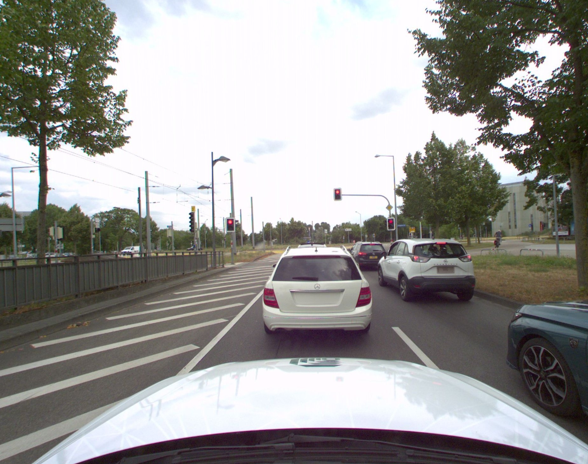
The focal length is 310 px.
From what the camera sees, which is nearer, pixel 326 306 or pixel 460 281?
pixel 326 306

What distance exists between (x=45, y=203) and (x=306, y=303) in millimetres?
6379

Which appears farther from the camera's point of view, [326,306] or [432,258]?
[432,258]

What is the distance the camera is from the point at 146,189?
102 feet

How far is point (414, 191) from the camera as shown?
54.6 ft

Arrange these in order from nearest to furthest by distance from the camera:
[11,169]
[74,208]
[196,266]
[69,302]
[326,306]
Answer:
[326,306], [69,302], [196,266], [11,169], [74,208]

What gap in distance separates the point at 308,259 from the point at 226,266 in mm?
15692

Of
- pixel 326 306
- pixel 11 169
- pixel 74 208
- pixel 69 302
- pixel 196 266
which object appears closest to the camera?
pixel 326 306

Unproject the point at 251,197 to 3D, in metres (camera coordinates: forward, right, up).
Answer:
(51.37, -6.82, 5.48)

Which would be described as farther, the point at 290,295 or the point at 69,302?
the point at 69,302

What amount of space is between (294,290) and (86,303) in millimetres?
5493

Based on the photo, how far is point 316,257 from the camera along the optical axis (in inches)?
182

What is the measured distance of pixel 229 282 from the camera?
1204cm

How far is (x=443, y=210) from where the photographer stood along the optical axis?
2910cm

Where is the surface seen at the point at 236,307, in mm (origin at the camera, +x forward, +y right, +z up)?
(7334, -1343, -1773)

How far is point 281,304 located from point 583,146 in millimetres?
7335

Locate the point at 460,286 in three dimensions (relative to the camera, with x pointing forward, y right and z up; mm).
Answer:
(6992, 3927, -1264)

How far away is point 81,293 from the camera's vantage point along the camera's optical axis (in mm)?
7231

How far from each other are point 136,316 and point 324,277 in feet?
15.0

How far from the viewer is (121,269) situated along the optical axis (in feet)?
29.0

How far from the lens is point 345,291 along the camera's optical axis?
4321 mm

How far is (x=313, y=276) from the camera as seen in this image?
175 inches

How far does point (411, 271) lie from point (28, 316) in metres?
7.82
